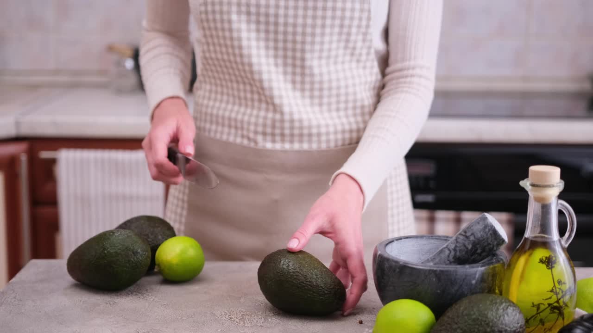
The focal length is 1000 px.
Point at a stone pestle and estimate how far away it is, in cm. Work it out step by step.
Location: (470, 243)
Opposite edges: (421, 263), (502, 228)
Size in pixels = sqrt((502 - 421)^2 + (263 - 228)^2) = 88 px
Actual size: about 10.2 cm
Depth = focal length * actual size / size in pixels = 1000 * 10.2 / 88 = 115.9 cm
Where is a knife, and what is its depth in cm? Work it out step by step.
Location: (192, 169)
Opposite edges: (167, 151), (216, 186)
Size in pixels = sqrt((216 - 167)^2 + (186 - 151)^2) = 60 px
Actual size: about 8.8 cm
Depth = focal length * actual size / size in pixels = 1000 * 8.8 / 60 = 146.7 cm
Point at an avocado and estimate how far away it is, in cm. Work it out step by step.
Location: (300, 284)
Opposite edges: (259, 267), (343, 303)
Size in pixels = sqrt((343 - 259)^2 + (303 - 267)^2) = 91 px
Actual size: about 11.0 cm
Depth = focal length * actual size / size in pixels = 1000 * 11.0 / 91 = 120.9 cm
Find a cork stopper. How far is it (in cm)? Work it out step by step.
Location: (544, 183)
Opposite edges: (542, 165), (546, 203)
Size in pixels = sqrt((546 - 542)^2 + (203 - 165)^2) = 38 px
Actual size: about 4.3 cm
Depth = focal length * actual size / size in pixels = 1000 * 4.3 / 38 = 113.2 cm
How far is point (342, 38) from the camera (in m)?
1.555
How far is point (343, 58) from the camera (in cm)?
157.4
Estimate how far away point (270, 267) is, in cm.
121.1
